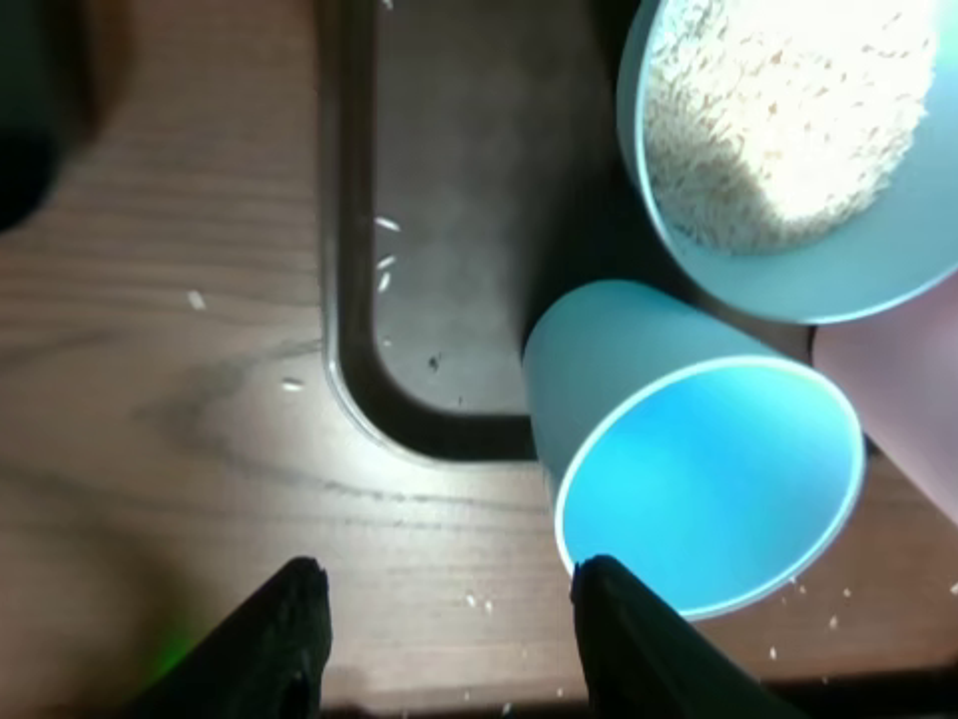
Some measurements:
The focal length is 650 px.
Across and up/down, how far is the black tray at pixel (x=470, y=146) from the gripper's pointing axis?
right by 0.8 cm, up by 4.4 cm
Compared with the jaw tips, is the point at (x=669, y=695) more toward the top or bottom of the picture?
bottom
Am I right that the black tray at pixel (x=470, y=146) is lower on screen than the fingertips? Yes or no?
no
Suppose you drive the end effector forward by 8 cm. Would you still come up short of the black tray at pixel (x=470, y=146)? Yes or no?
yes
